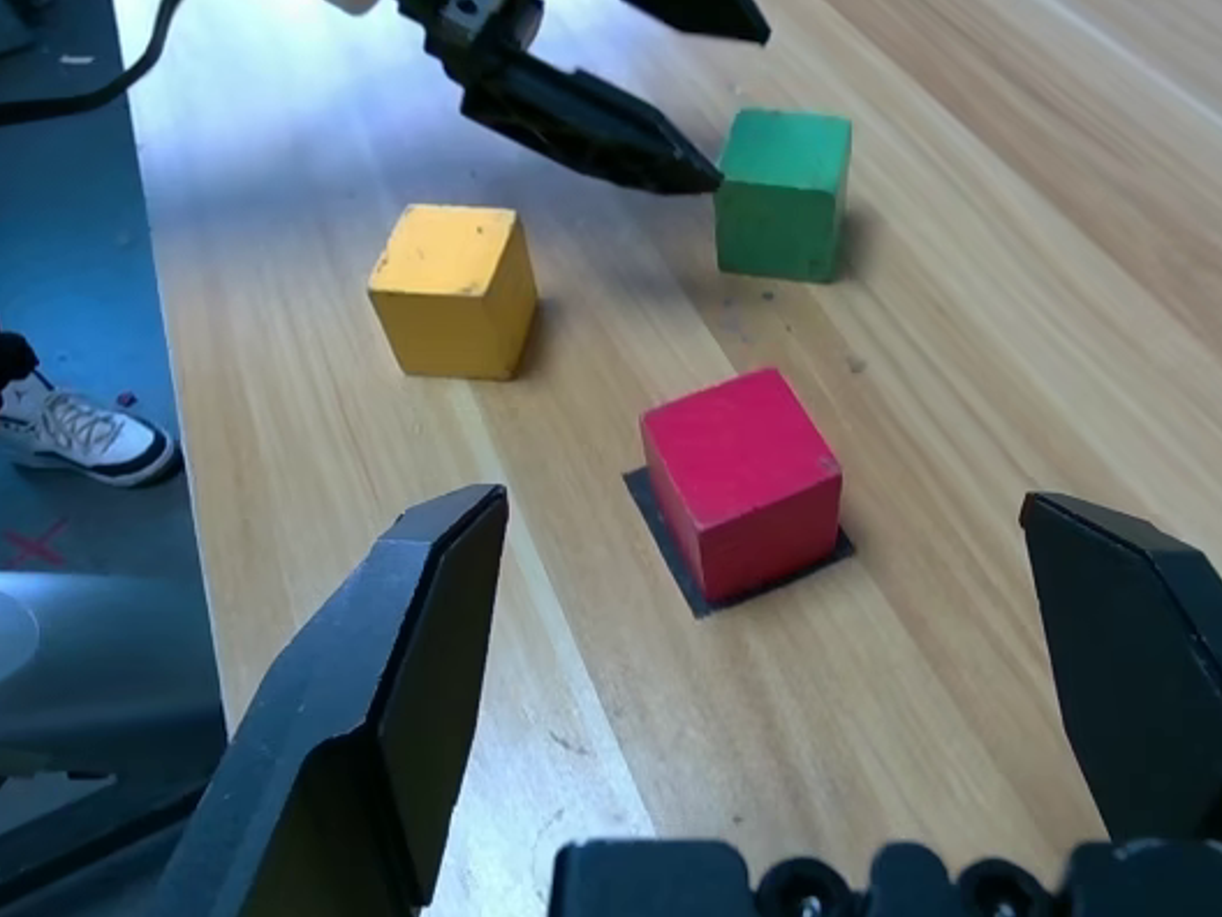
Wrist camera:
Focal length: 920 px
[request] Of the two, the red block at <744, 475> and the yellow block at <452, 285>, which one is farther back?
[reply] yellow block
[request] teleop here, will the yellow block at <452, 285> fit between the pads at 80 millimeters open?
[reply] Yes
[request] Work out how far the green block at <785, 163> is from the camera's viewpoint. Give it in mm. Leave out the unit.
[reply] 301
